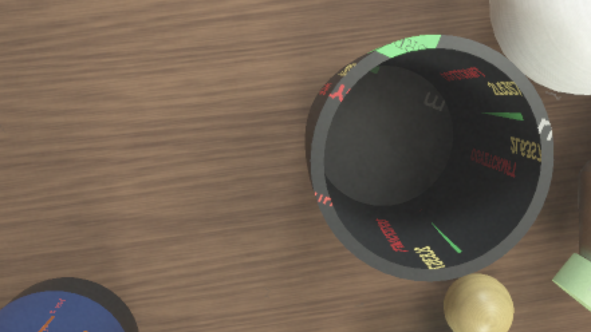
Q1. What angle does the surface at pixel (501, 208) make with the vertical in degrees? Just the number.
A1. 2

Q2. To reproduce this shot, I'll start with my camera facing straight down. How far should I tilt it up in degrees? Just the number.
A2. 9

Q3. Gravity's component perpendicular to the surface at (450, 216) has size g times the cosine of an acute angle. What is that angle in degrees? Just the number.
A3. 87

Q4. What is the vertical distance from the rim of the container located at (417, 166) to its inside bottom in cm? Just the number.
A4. 7

